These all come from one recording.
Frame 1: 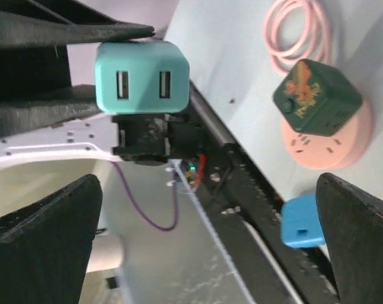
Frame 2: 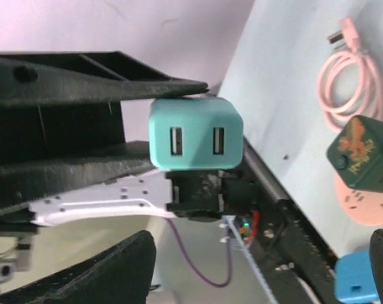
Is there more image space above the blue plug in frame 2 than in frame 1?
yes

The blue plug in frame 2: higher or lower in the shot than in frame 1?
lower

